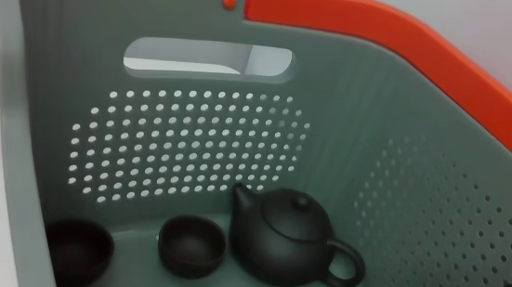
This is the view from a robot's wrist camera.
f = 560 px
Set the gripper width for the teapot at <281, 238>: how wide is it? Answer in a sentence.
=> The teapot at <281, 238> measures 8.3 centimeters across.
camera to the teapot at <281, 238> distance pls
Answer in a sentence.
=> Looking through the camera, the teapot at <281, 238> is about 39.3 centimeters away.
